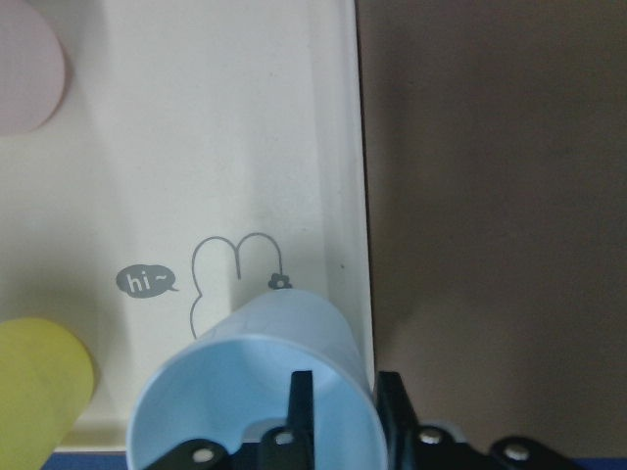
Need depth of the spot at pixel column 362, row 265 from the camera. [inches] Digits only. 7.9
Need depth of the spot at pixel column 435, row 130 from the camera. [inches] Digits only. 7.6
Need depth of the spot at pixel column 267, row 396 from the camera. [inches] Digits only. 8.2
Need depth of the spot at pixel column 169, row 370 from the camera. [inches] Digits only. 6.7
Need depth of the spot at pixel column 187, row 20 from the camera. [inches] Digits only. 7.5
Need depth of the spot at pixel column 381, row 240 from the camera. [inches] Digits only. 8.0
